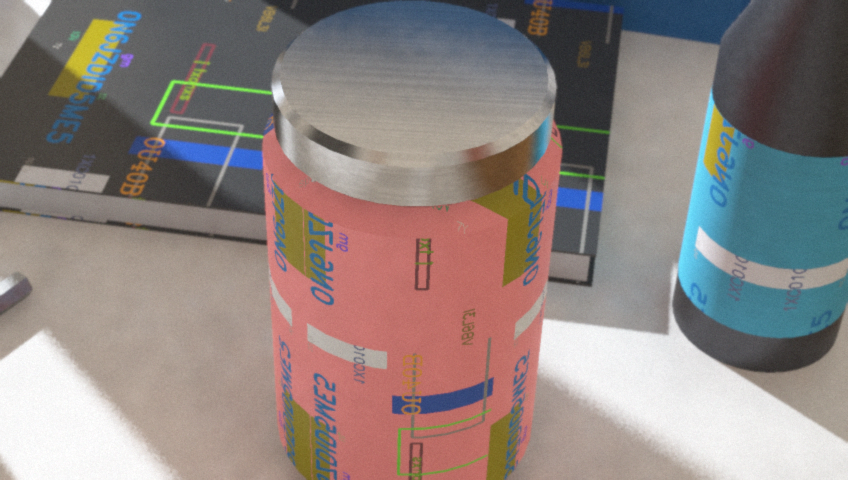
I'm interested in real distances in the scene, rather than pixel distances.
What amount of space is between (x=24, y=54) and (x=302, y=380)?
223 mm

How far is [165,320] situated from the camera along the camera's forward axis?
18.18 inches

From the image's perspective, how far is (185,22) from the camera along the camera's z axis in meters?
0.563

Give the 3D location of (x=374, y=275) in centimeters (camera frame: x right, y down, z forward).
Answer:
(-1.1, 0.8, 34.4)

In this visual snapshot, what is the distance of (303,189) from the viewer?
0.344 meters

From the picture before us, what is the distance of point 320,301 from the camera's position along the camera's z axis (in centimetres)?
35.8

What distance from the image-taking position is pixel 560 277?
0.480 metres

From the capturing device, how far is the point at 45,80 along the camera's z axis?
0.532 meters

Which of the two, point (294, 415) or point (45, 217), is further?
point (45, 217)

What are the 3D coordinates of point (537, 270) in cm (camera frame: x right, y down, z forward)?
(2.8, 0.7, 36.6)

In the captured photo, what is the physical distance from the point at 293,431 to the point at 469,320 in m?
0.072

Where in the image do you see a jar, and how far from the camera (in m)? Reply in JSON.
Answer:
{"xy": [409, 241], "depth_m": 0.336}

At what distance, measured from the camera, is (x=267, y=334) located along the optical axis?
45.8cm

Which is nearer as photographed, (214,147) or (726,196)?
(726,196)

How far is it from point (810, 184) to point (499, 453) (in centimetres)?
11.1

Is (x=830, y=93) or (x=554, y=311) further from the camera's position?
(x=554, y=311)

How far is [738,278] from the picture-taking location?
0.432 m

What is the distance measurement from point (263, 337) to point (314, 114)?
5.38 inches
